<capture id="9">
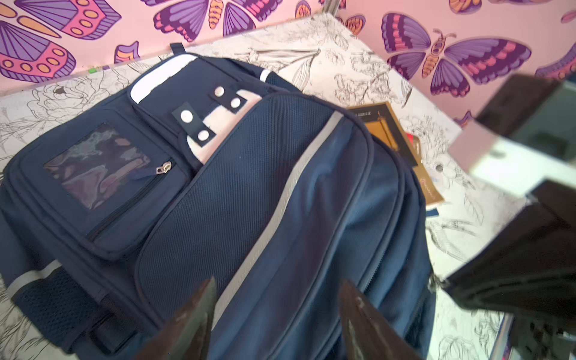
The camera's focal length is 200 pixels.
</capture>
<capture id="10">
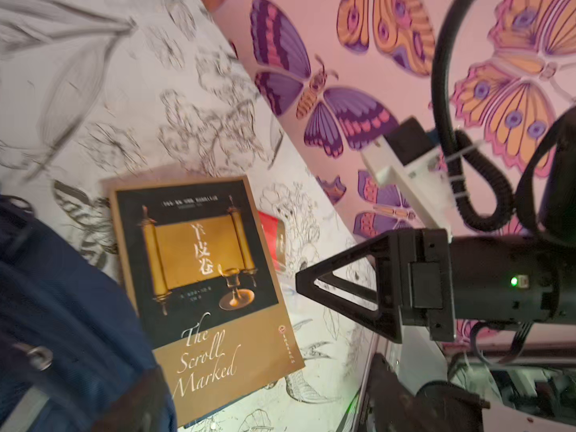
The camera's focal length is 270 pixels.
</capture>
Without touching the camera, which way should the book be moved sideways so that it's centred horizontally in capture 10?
Right

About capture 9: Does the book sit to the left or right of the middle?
Right

